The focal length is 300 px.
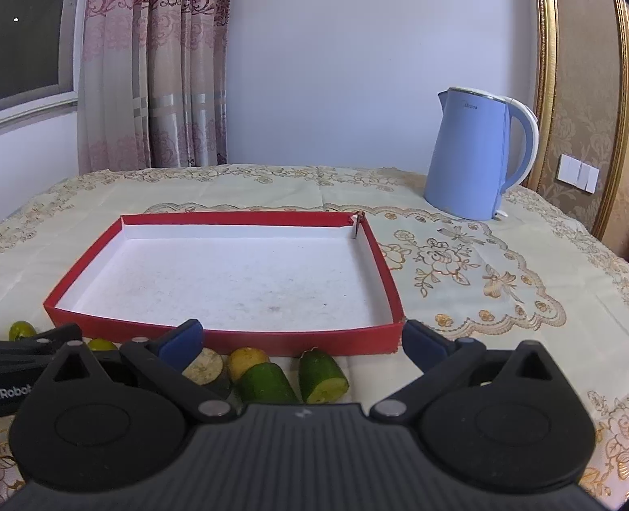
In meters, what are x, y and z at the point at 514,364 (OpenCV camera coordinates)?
(0.057, 0.031, 0.067)

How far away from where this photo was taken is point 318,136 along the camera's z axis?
1.171m

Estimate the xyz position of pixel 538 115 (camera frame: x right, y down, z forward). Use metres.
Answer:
(0.724, -0.440, 0.685)

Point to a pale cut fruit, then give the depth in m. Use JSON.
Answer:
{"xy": [203, 366], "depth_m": 0.174}

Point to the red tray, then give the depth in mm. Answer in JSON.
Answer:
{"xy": [272, 342], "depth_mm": 206}

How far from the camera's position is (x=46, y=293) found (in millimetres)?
241

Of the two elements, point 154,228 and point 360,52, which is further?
point 360,52

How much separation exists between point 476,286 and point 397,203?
24.1cm

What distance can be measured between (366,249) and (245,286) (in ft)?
0.454

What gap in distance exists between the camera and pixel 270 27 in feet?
3.284

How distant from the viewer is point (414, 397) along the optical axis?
6.2 cm

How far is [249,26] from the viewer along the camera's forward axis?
1.019 metres

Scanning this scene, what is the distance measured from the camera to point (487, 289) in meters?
0.309

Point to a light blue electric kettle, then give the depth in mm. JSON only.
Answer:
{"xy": [469, 155], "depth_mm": 454}

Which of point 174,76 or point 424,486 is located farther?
point 174,76

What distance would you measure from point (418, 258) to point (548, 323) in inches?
7.34

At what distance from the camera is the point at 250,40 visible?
105.1cm

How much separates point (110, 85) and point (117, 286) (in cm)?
78.8

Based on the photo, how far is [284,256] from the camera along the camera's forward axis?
0.338 m

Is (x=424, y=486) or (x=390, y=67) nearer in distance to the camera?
(x=424, y=486)

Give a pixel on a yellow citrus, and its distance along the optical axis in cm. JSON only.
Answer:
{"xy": [247, 361], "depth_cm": 18.8}
